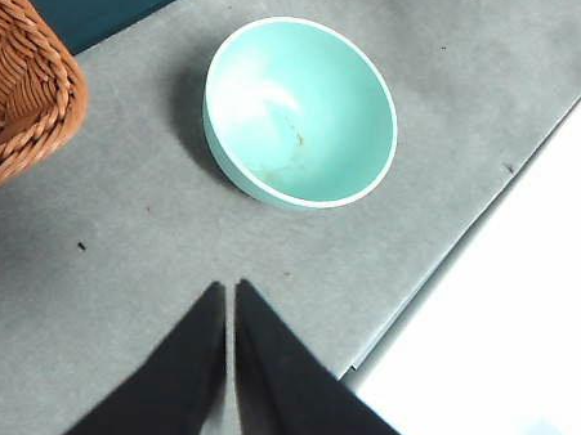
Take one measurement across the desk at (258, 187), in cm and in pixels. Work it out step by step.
Physical span ~ 24.8 cm
Edges: (110, 38), (388, 317)
Span in pixels = sqrt((388 - 110)**2 + (317 - 38)**2) = 394 px
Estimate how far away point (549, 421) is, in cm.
37.8
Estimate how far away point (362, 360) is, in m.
0.352
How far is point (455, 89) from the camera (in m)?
0.457
